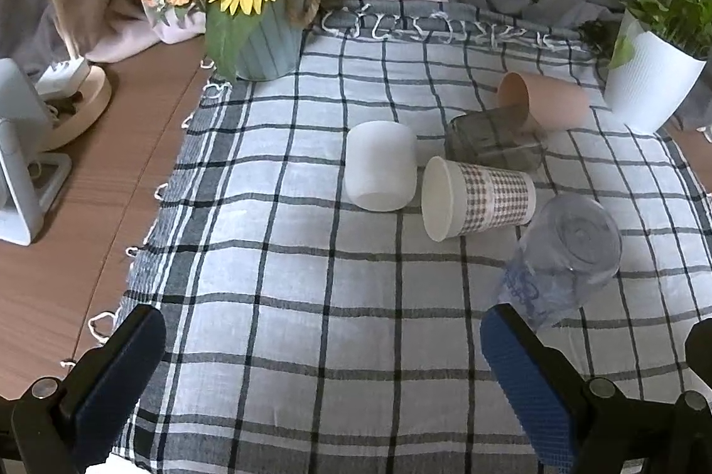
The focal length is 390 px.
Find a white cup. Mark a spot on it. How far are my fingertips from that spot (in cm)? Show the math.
Where the fingertips would meet: pixel (321, 298), depth ≈ 13.1 cm
White cup: pixel (381, 164), depth ≈ 32.3 cm
Ahead = object depth - fingertip depth = 32.3 - 13.1 = 19.2 cm
Right of the fingertips ≈ 5.0 cm
Down from the fingertips ≈ -6.3 cm
Total distance = √(ahead² + right² + down²) = √(19.2² + 5.0² + (-6.3)²) = 20.8 cm
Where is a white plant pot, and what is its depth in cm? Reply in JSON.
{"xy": [646, 90], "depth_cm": 36.4}
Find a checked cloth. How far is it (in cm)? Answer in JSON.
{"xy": [321, 370], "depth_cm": 27.7}
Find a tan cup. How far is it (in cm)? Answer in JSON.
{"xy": [559, 105], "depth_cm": 37.2}
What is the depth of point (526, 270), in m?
0.223
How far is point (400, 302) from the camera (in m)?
0.306
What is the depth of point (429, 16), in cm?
52.1
